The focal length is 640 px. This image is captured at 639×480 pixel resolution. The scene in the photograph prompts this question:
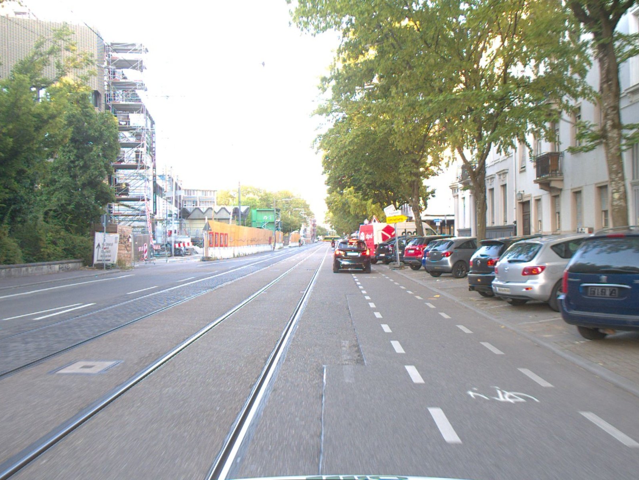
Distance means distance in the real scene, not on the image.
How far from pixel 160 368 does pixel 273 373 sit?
4.93ft

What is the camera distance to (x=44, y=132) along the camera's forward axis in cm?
2458

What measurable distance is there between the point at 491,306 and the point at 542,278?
1.93m

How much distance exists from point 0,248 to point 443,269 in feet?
63.0

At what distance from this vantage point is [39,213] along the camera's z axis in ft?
120

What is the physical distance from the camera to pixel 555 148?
28.3 meters

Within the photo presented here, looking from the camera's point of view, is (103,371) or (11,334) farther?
(11,334)

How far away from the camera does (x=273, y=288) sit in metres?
21.0

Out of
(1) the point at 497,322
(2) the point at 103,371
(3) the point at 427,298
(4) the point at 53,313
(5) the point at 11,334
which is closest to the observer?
(2) the point at 103,371

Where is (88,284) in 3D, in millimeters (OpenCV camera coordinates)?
(-9230, 1687, 25789)

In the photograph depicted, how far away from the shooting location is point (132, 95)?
62210mm

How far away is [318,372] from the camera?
24.7 ft

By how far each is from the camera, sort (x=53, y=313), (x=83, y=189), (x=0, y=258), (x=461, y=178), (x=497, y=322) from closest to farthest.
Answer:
(x=497, y=322), (x=53, y=313), (x=0, y=258), (x=83, y=189), (x=461, y=178)

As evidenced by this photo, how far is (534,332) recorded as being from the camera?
10479 millimetres

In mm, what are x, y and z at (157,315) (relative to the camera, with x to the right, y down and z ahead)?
(-3343, 1496, 13388)

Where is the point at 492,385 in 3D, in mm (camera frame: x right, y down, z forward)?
(1841, 1472, 6864)

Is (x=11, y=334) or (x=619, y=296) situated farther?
(x=11, y=334)

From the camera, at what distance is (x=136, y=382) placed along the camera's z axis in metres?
7.08

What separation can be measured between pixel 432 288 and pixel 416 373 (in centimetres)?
1296

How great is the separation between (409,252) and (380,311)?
17.6 meters

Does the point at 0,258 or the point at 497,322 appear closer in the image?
the point at 497,322

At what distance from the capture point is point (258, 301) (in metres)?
16.7

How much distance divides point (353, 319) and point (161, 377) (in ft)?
19.4
